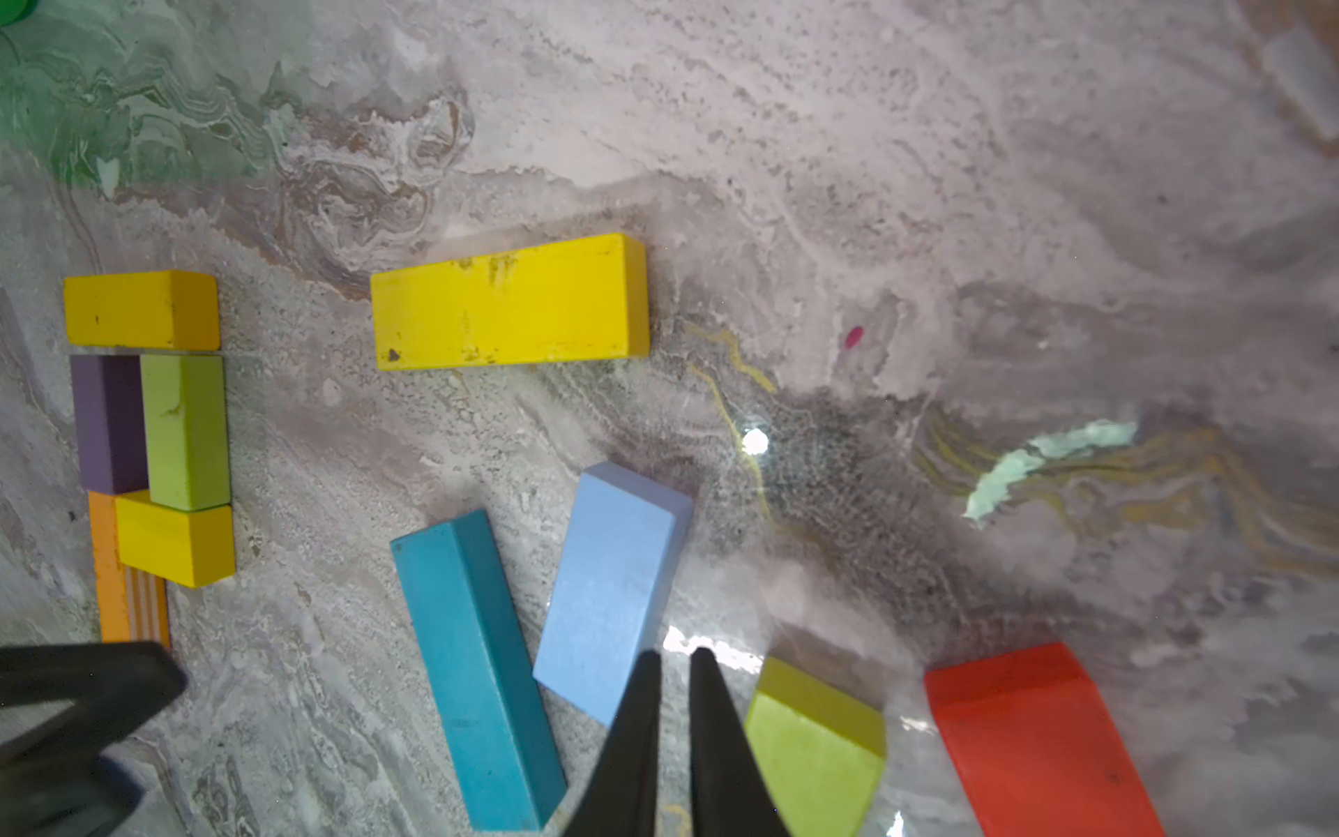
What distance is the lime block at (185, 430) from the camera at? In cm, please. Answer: Approximately 19.2 centimeters.
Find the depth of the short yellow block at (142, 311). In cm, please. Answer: Approximately 19.5 centimeters.
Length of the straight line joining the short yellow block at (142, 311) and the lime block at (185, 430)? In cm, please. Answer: Approximately 5.1 centimeters.
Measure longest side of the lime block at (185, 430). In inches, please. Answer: Approximately 2.4 inches.
